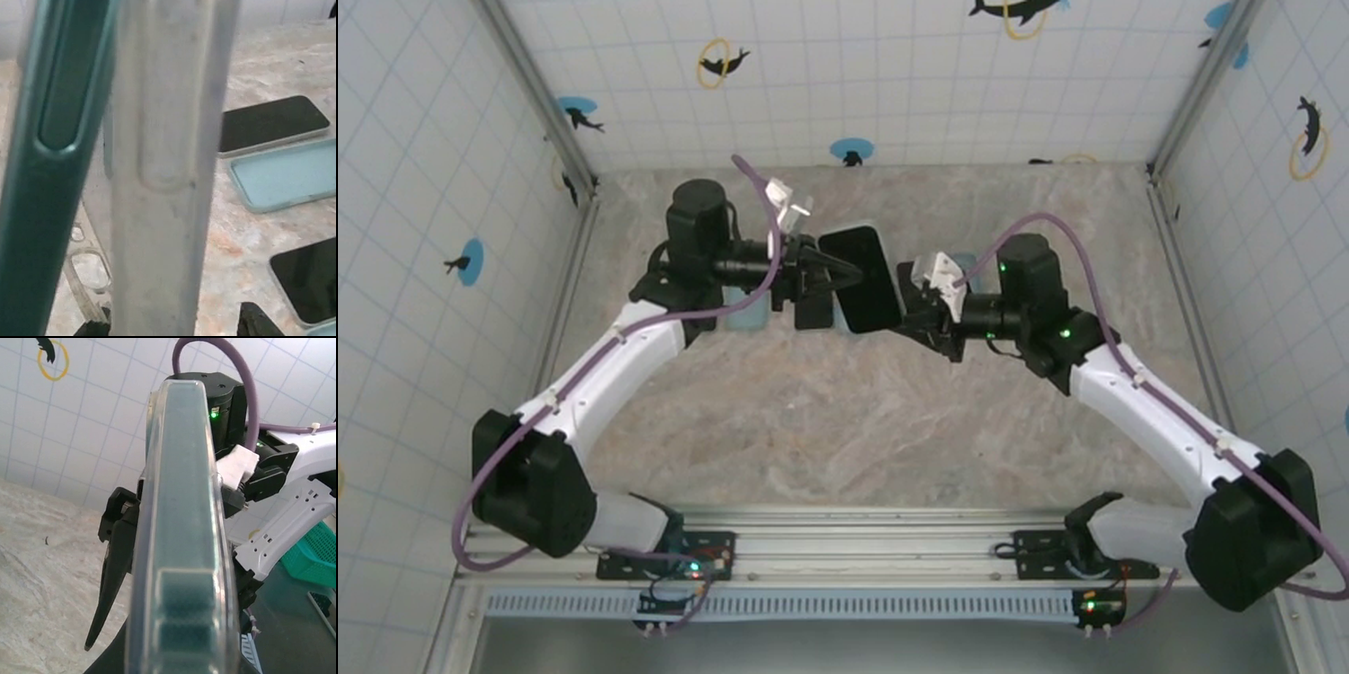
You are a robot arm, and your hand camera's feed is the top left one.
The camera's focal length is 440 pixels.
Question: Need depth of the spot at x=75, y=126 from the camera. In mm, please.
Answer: roughly 55 mm

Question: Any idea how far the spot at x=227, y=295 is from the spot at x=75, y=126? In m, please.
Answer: roughly 0.342 m

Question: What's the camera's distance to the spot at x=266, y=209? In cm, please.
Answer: roughly 43.4 cm

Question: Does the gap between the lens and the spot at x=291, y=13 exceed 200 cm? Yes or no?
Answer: no

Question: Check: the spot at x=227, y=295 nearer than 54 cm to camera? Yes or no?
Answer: yes

